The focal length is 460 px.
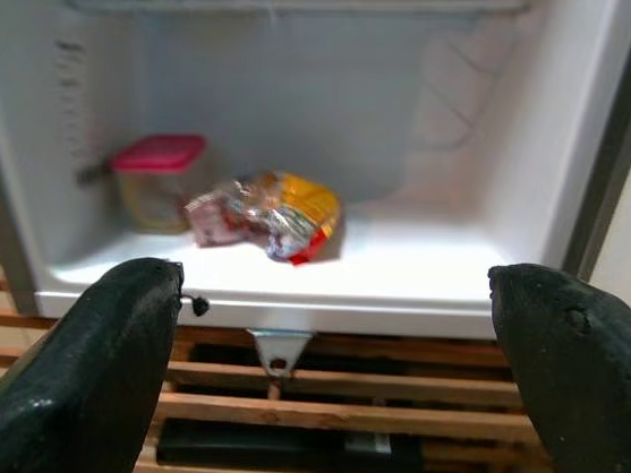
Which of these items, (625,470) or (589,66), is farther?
(589,66)

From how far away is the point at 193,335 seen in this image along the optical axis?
349 millimetres

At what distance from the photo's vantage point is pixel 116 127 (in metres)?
0.41

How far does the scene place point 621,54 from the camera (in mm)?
247

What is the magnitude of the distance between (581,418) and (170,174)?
0.34 meters

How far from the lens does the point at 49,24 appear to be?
313 millimetres

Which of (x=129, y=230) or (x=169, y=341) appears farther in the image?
(x=129, y=230)

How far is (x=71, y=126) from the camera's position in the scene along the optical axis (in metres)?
0.34

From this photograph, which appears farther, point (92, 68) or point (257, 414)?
point (92, 68)

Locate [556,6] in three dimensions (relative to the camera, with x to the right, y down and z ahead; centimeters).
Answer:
(15.6, -15.0, 29.6)

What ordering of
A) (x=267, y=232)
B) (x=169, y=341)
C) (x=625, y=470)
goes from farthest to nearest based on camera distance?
(x=267, y=232) → (x=169, y=341) → (x=625, y=470)

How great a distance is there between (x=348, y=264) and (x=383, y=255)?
34 millimetres

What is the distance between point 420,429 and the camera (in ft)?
0.93

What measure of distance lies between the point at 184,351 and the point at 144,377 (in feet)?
0.96

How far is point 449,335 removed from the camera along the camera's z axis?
334 mm

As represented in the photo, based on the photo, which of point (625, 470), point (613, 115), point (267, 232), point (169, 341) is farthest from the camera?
point (267, 232)

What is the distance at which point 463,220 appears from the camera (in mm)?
429

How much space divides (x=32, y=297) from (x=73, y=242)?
0.05 m

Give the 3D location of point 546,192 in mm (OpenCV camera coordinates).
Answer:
(153, -29, 305)

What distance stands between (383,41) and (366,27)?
20mm

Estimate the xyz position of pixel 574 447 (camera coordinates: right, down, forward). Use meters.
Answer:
(0.041, 0.034, 0.074)

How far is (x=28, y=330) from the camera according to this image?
1.163 ft

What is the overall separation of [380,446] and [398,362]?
13.5 centimetres
